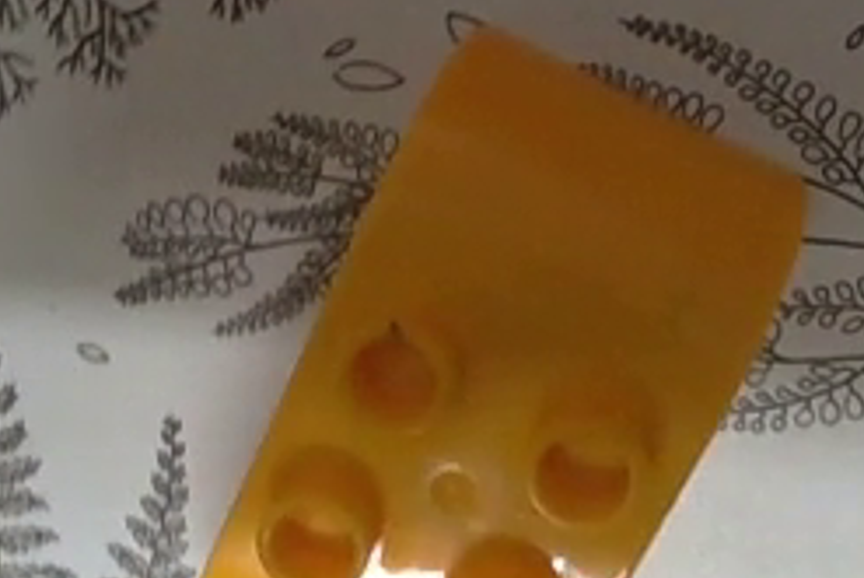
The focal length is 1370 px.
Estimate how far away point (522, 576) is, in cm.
10.8
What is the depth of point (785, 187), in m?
0.114
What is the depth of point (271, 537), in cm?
11.1
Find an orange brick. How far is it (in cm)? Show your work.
Location: (498, 408)
Endpoints: (320, 317), (677, 495)
Apparent size = sqrt((677 - 320)^2 + (495 - 317)^2) = 399 px
True size ≈ 3.1 cm
Depth = focal length * true size / apparent size = 1370 * 3.1 / 399 = 10.6 cm
